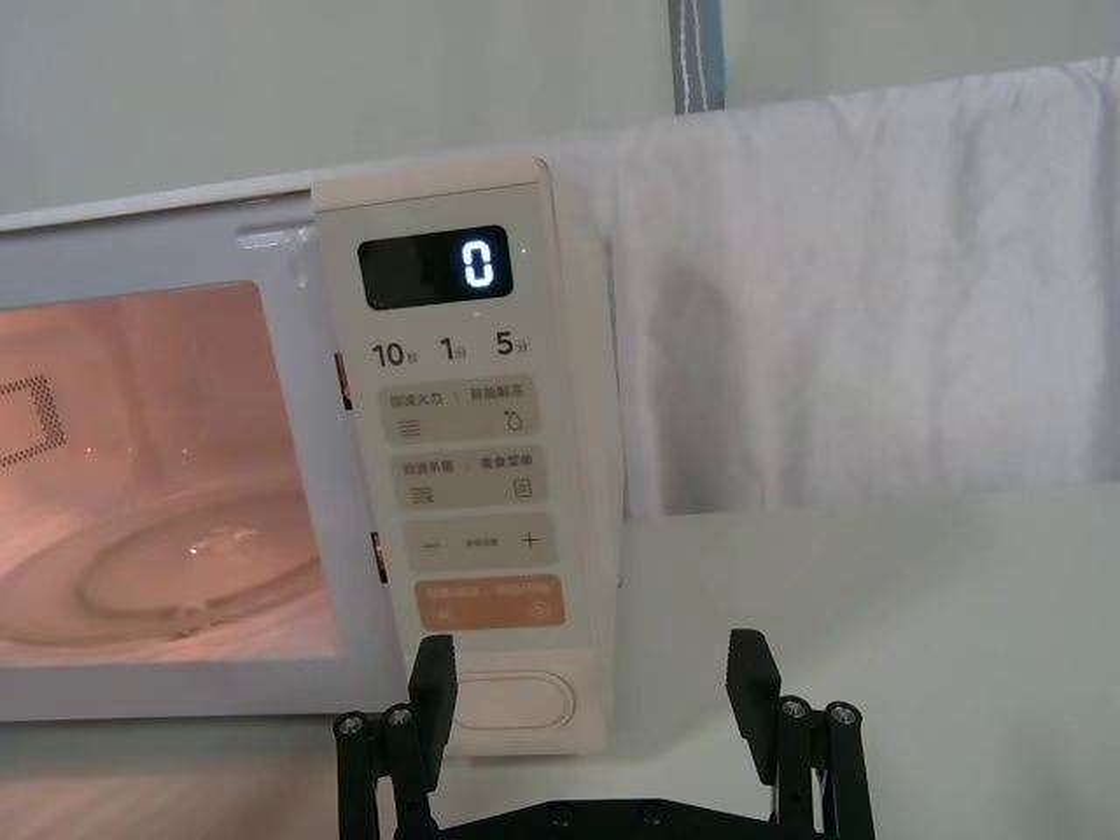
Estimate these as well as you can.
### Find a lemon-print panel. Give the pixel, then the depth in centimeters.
I don't see any lemon-print panel in this image.

### Find an orange key. Give the pixel, then the depth in centimeters.
(x=492, y=606), 27.1 cm

### I'm about to grab the display. How wide is it? Reply in plain English.
Side to side, the width of the display is about 2.3 cm.

### What's the depth to the control panel? Reply in plain English.
The z-distance from the camera to the control panel is 28.4 cm.

